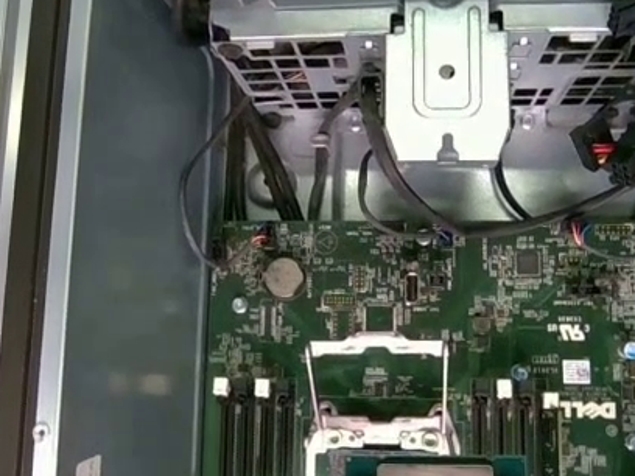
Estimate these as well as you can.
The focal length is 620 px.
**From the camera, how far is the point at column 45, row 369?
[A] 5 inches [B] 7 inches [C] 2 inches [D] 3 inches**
[B]

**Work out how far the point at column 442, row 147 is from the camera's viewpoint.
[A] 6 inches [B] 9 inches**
[B]

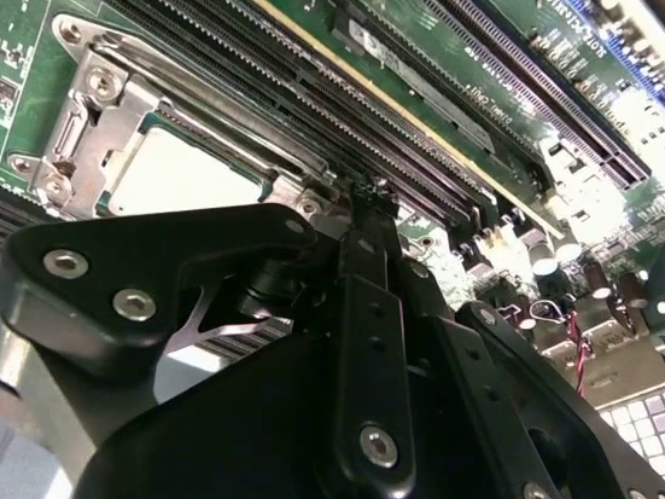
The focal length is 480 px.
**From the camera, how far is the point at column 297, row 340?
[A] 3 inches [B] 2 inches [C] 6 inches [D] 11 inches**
[A]

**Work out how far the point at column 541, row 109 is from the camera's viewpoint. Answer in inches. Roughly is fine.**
5 inches

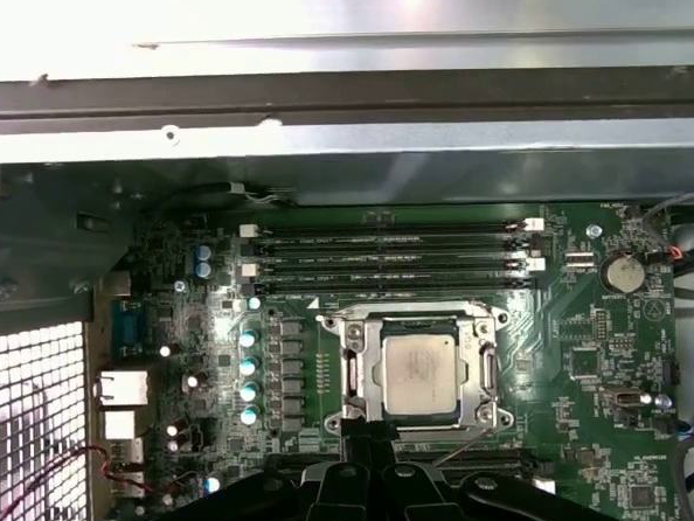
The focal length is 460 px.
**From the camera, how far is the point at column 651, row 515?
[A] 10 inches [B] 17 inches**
[A]

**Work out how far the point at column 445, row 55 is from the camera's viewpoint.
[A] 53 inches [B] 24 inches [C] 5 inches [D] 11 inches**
[D]

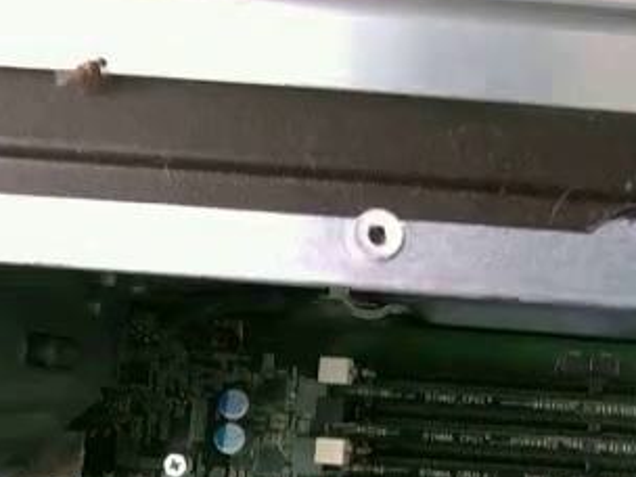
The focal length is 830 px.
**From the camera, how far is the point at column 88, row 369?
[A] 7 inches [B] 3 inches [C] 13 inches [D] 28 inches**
[A]

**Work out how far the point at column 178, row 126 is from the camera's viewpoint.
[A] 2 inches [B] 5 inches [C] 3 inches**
[C]

